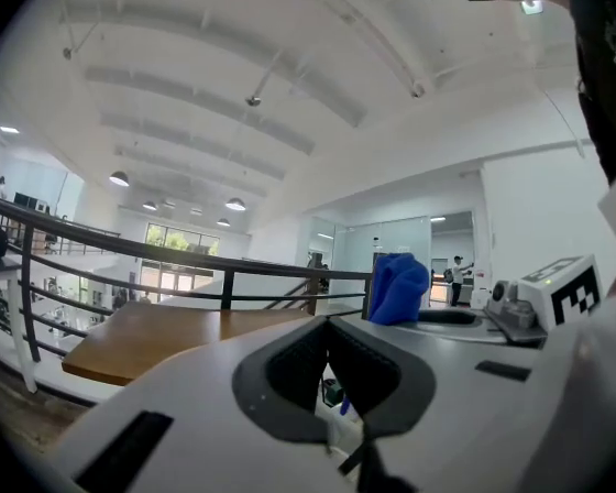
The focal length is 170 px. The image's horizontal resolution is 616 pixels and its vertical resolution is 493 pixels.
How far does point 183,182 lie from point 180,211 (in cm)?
108.3

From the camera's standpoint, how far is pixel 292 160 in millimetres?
4058

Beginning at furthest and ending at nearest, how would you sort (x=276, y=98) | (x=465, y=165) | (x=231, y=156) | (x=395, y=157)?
(x=231, y=156), (x=276, y=98), (x=395, y=157), (x=465, y=165)

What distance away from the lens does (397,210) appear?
12.141 feet

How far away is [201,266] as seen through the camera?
89.1 cm

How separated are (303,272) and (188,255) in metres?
0.768

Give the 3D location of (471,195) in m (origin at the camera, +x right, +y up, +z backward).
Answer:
(3.205, 0.979, -2.307)

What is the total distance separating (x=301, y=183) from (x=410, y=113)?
267.1 cm

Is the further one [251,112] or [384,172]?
[251,112]

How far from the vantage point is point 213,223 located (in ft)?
19.445

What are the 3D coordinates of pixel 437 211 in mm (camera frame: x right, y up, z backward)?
(2742, 718, -2896)

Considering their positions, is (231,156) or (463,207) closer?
(463,207)

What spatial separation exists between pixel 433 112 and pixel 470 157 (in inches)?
35.23

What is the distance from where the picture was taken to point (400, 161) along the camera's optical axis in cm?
174.3

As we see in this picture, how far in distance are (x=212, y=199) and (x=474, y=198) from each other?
7.830 metres

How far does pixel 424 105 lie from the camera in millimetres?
1493

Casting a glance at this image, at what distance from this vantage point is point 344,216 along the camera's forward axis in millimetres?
4867

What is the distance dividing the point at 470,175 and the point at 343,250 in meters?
3.808

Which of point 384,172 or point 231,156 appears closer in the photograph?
point 384,172

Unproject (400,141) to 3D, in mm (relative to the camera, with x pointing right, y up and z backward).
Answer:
(1221, 1401, -1768)

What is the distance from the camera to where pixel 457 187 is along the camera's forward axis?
2.535 meters

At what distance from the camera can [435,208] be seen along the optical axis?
2.941 meters

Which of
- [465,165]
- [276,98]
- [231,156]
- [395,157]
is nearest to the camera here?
[465,165]
